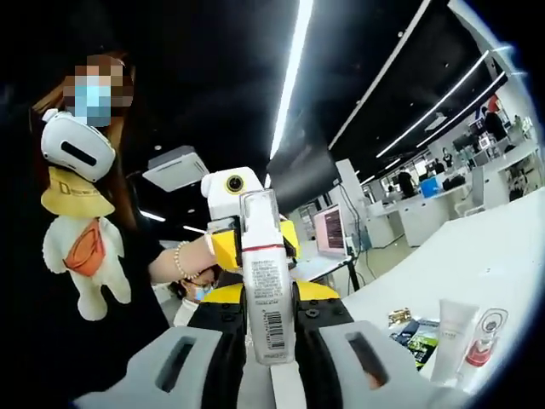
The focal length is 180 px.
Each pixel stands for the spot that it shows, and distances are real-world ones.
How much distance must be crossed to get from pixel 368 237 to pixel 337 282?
215.9 centimetres

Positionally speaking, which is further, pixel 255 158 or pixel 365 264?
pixel 255 158

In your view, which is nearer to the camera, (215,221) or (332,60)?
(215,221)

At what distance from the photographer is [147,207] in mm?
3849

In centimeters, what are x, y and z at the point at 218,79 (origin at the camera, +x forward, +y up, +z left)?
(169.4, 148.6, 61.2)

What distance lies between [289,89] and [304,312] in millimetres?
2191

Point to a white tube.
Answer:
(451, 339)

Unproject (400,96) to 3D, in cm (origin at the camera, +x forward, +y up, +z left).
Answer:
(238.9, 216.6, -260.8)

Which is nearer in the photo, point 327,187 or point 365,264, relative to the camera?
point 327,187

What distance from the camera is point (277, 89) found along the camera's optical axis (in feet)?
6.78

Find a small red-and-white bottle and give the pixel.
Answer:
(483, 336)

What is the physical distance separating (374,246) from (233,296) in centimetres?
412.8

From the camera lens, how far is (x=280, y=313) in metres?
0.09

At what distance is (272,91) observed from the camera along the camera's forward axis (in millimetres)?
2091

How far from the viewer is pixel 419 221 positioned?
6.738 ft

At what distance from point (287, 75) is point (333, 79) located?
0.96 m

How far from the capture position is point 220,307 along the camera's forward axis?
7.8cm

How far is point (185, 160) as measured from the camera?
2.46 meters

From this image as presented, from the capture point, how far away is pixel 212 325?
62 mm

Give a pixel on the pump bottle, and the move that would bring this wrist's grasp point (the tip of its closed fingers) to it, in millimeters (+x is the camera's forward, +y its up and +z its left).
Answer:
(266, 290), offset (-30, 6, 14)
